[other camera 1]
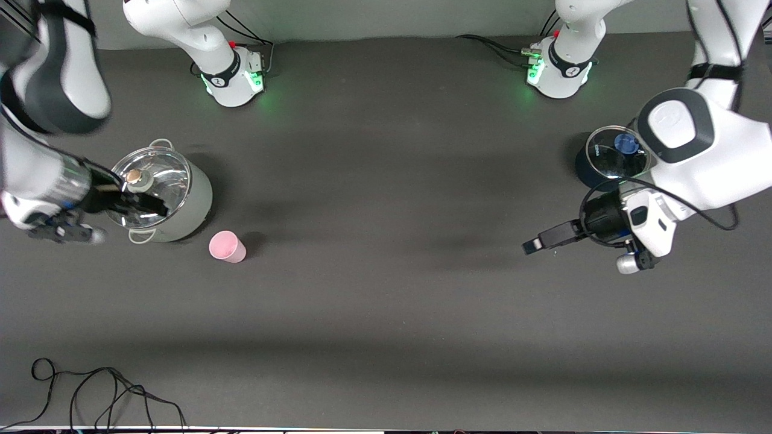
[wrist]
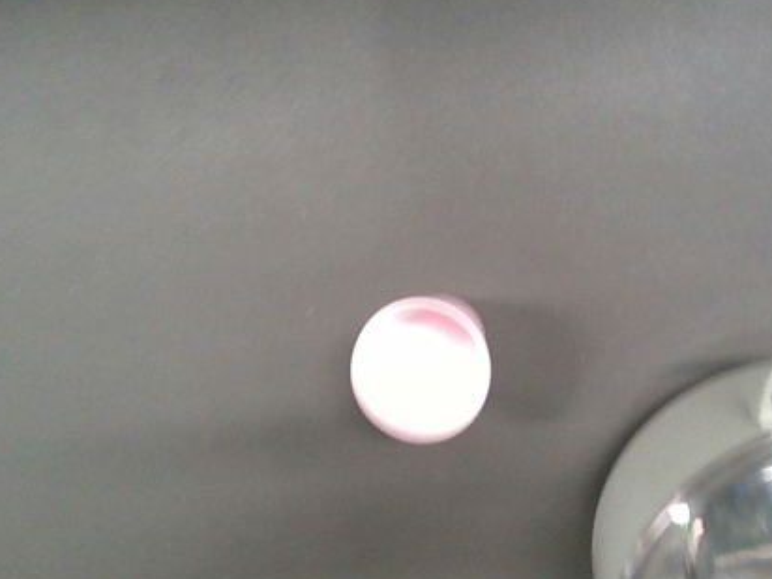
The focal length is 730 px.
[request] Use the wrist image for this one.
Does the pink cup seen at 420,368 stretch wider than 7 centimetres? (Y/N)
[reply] Y
